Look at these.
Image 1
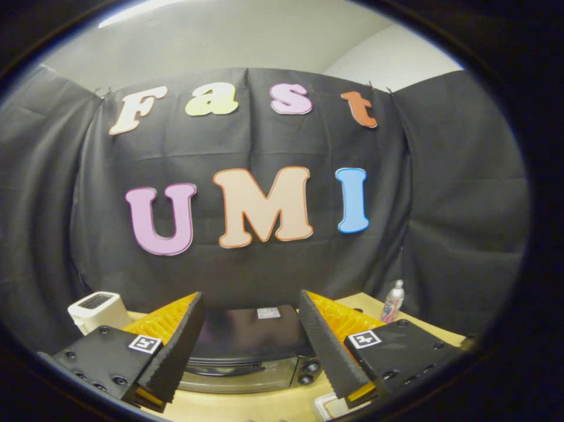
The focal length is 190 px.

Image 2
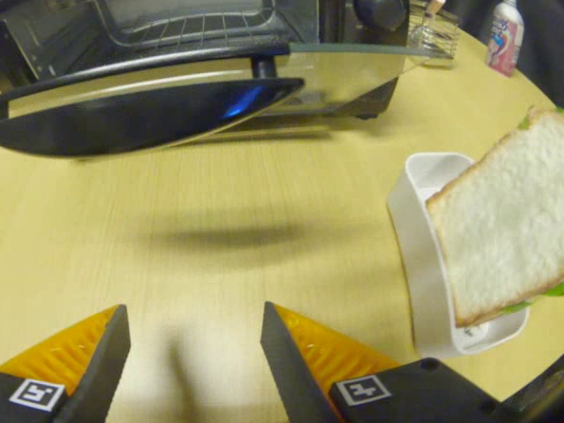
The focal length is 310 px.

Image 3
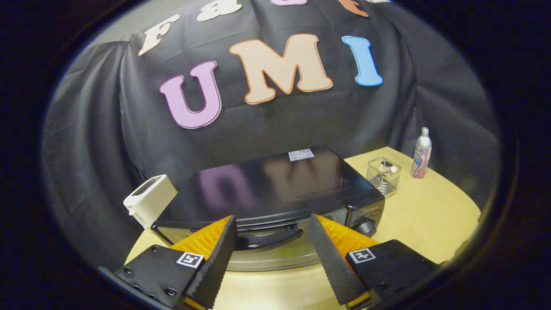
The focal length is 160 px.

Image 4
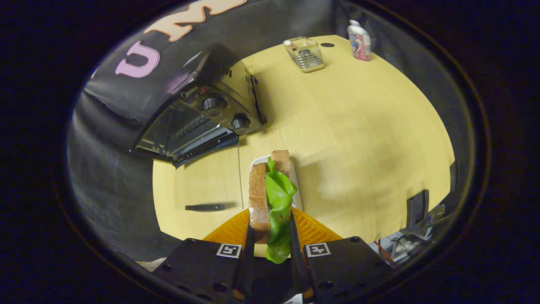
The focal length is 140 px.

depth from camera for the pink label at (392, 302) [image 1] 0.496 m
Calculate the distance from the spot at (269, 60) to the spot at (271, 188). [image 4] 0.528 m
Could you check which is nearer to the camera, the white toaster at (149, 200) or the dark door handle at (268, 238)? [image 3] the dark door handle
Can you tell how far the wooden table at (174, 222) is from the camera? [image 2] 0.228 m
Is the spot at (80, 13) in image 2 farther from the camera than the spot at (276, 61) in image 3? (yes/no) no
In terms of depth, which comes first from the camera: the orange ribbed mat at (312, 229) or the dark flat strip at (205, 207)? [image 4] the orange ribbed mat
